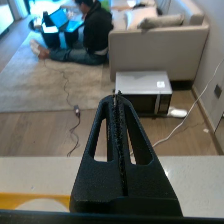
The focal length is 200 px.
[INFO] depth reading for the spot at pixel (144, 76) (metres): 1.95
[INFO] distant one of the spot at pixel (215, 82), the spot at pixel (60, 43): spot at pixel (60, 43)
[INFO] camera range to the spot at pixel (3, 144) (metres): 1.67
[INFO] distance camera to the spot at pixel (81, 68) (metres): 2.57
